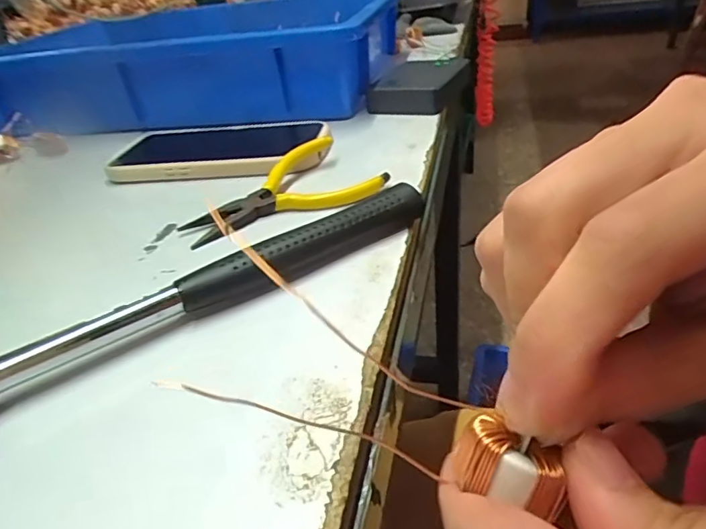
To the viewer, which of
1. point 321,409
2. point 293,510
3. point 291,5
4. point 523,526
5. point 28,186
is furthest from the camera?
point 291,5

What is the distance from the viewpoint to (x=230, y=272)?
226mm

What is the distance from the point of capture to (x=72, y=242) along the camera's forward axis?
38.5 centimetres

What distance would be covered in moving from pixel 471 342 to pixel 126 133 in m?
0.947

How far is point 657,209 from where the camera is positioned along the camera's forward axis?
94mm

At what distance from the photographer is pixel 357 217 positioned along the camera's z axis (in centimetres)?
25.7

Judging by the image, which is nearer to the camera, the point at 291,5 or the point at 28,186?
the point at 28,186

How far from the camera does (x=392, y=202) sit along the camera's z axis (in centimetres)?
26.8

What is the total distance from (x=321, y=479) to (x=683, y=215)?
11.8 centimetres

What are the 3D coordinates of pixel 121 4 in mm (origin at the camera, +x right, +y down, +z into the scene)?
(-551, -618, 1214)

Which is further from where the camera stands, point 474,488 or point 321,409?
point 321,409

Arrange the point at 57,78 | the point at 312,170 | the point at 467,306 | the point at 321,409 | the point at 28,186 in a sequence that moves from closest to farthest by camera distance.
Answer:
the point at 321,409
the point at 312,170
the point at 28,186
the point at 57,78
the point at 467,306

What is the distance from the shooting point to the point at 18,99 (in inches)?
18.05

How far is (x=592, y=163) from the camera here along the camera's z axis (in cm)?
10.8

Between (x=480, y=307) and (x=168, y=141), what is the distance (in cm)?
111.9

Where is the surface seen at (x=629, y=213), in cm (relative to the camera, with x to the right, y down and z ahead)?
(5.2, -0.9, 9.5)

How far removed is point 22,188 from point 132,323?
258 mm

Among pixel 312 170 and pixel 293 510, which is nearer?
pixel 293 510

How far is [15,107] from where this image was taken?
1.515ft

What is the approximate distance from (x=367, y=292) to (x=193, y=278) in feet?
0.255

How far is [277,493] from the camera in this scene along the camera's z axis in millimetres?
151

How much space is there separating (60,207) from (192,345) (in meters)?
0.234

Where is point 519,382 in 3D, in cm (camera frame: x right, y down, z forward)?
(3.3, 2.4, 10.2)
